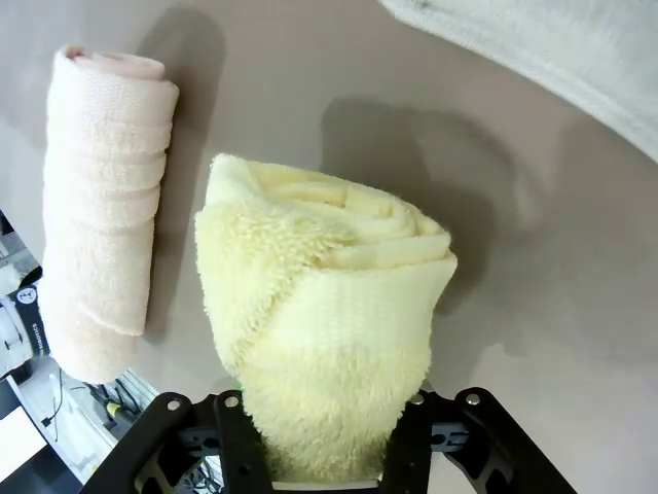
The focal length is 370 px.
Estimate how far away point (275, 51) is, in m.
0.15
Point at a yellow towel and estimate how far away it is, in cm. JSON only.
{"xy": [325, 272], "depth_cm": 8.5}
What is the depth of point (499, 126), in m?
0.12
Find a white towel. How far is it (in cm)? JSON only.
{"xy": [110, 102], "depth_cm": 13.7}
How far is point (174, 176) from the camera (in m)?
0.20
